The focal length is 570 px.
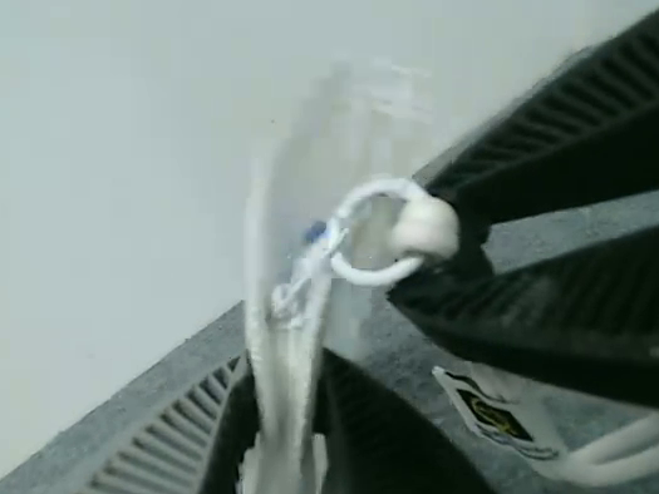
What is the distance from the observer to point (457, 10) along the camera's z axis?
51.0 cm

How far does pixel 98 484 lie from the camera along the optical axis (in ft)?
0.270

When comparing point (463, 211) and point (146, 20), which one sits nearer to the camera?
point (463, 211)

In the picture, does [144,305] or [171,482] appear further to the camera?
[144,305]

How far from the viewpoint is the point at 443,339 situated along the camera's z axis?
0.340ft

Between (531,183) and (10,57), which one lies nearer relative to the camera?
(531,183)

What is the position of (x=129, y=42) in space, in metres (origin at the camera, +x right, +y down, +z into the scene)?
(-0.139, -0.143, 0.395)

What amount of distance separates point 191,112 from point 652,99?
375 mm

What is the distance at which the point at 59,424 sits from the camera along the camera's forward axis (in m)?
0.457

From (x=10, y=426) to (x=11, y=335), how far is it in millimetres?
81

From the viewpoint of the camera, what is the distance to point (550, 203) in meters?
0.119

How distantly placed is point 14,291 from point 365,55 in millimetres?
334

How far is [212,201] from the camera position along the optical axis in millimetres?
450

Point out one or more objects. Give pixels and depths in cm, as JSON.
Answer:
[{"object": "pouch", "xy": [283, 335], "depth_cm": 12.3}]

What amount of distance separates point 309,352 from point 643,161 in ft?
0.240

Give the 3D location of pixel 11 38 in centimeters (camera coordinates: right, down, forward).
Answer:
(-20.5, -13.5, 36.4)

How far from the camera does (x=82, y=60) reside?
0.384 m

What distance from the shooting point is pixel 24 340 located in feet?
1.381
